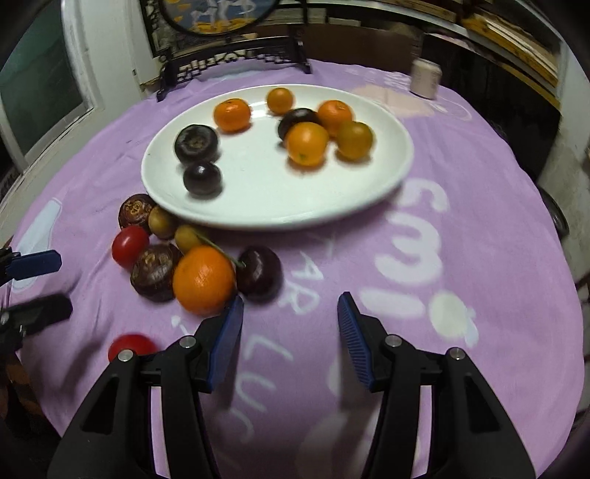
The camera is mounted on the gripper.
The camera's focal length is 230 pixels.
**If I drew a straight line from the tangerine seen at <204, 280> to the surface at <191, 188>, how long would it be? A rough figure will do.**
8 cm

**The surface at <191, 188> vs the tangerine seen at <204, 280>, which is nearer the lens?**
the tangerine seen at <204, 280>

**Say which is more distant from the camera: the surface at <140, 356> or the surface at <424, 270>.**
the surface at <424, 270>

